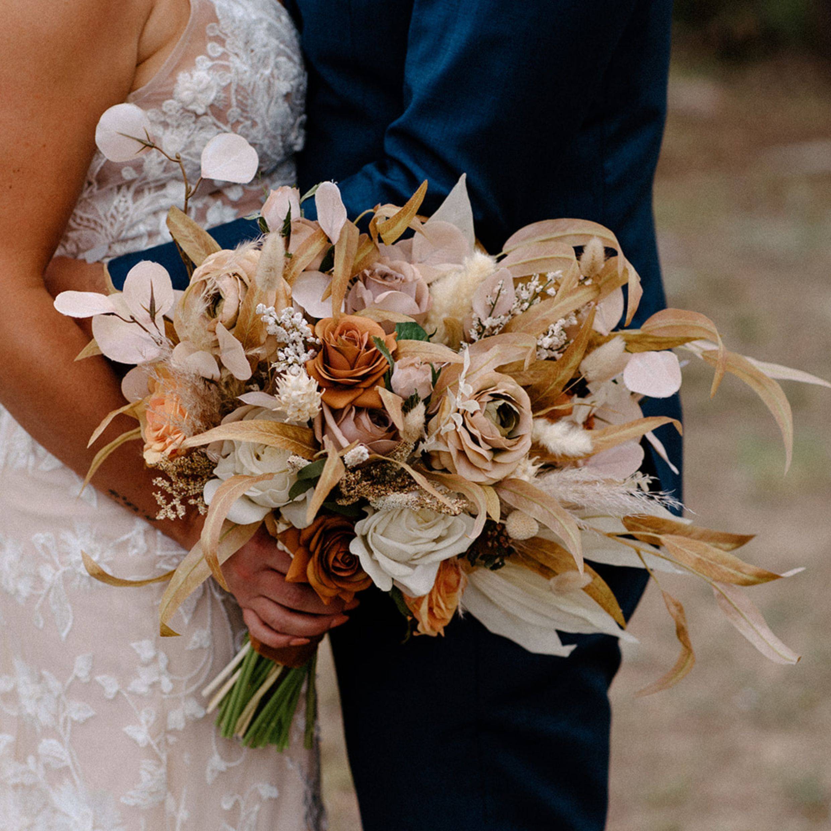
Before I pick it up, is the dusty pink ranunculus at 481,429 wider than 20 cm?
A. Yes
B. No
B. No
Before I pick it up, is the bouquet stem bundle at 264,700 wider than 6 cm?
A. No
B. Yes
B. Yes
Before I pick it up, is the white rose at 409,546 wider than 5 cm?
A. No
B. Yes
B. Yes
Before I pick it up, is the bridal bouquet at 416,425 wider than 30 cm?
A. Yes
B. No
A. Yes
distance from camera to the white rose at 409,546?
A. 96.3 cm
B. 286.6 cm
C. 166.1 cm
A. 96.3 cm
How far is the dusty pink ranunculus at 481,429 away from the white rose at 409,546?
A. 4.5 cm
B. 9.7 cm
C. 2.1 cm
B. 9.7 cm
